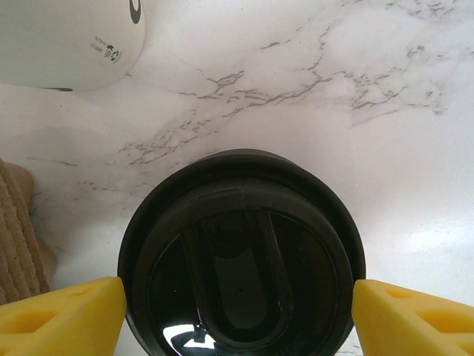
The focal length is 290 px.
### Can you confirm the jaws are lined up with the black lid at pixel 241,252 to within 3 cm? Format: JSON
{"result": true}

